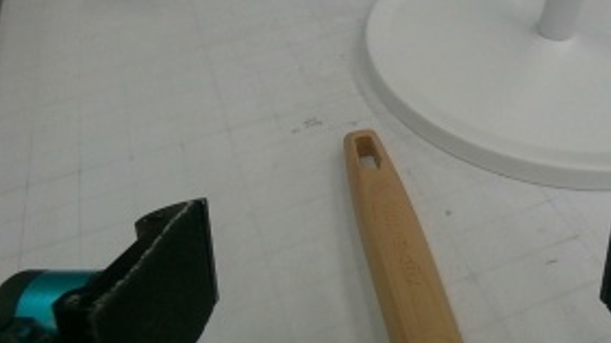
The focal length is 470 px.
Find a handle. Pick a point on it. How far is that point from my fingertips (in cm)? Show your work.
Where the fingertips would meet: at (395, 230), depth ≈ 11.2 cm
Handle: at (425, 335), depth ≈ 14.5 cm
Forward = object depth - fingertip depth = 14.5 - 11.2 = 3.3 cm
Right of the fingertips ≈ 1.2 cm
Down from the fingertips ≈ 3.4 cm
Total distance = sqrt(forward^2 + right^2 + down^2) = sqrt(3.3^2 + 1.2^2 + 3.4^2) = 4.9 cm
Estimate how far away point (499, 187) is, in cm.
20.4
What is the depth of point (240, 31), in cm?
29.0
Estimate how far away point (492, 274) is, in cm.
17.8
